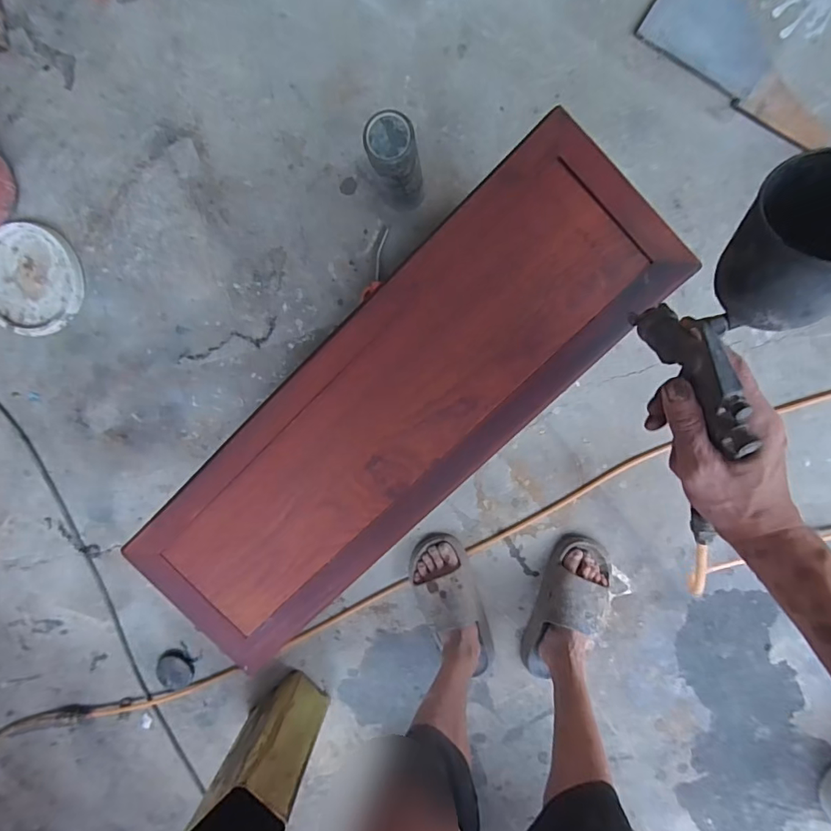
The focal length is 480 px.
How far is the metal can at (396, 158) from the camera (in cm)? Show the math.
Endpoints: (383, 109), (402, 207)
Real size ≈ 15.0 cm
Size in the image = √((402 − 383)² + (207 − 109)²) = 100 px
Depth = focal length × real size ÷ size in the image = 480 × 15.0 ÷ 100 = 72.0 cm
